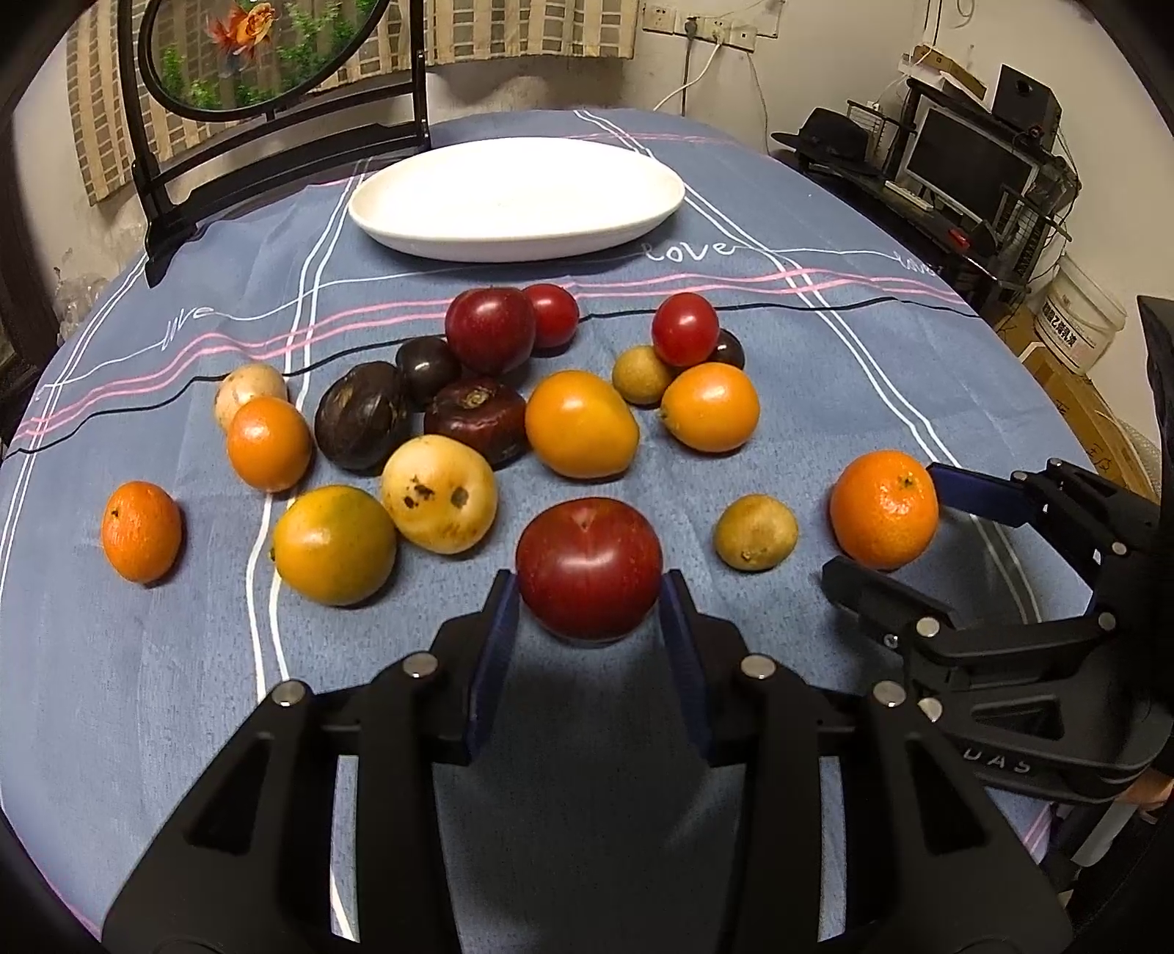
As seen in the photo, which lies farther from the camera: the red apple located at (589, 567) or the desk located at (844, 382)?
the desk
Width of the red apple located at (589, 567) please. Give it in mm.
39 mm
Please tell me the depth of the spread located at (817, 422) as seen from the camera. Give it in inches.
8 in
